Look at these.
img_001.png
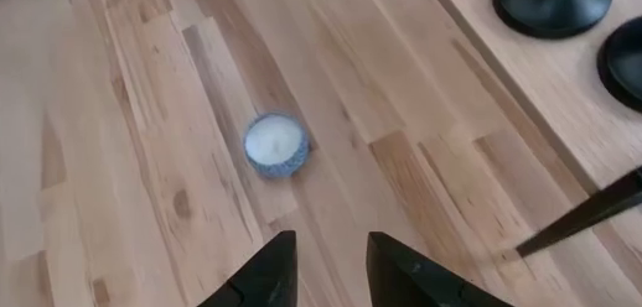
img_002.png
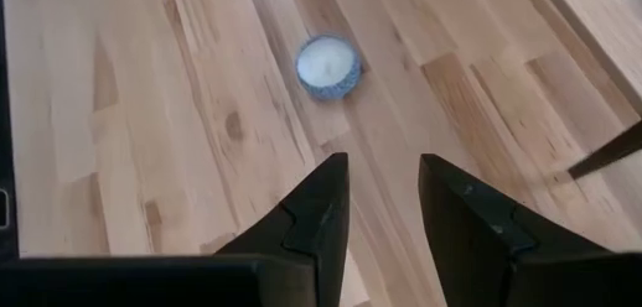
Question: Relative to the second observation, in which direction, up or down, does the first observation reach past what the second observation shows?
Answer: Up.

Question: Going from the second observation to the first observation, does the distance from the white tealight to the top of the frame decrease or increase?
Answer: Increase.

